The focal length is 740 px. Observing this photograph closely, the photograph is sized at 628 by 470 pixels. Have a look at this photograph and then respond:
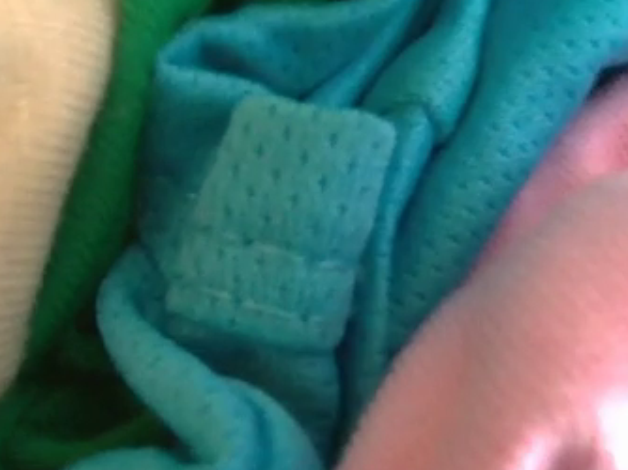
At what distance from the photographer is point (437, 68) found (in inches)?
3.07

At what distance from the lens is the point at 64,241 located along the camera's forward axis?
8.4 cm

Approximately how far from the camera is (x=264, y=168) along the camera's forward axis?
3.00 inches

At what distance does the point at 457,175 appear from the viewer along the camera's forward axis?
0.077 m

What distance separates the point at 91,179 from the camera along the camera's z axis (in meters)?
0.083

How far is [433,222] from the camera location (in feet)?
0.256

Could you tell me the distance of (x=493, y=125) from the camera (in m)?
0.077

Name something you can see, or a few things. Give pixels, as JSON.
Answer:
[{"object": "teal mesh t-shirt", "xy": [277, 209]}]

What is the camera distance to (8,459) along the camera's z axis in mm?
88
